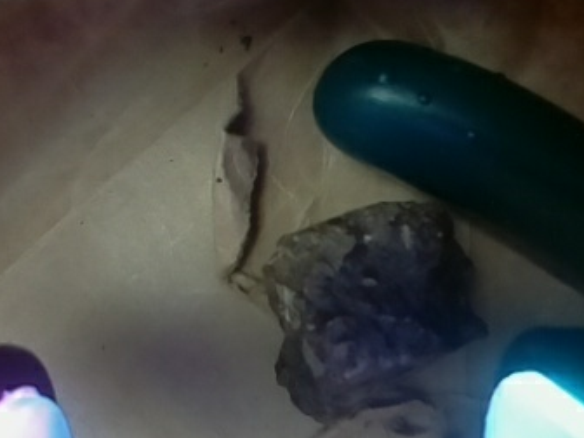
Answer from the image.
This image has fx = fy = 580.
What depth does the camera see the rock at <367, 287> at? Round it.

about 0.08 m

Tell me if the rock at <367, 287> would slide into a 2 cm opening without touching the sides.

nope

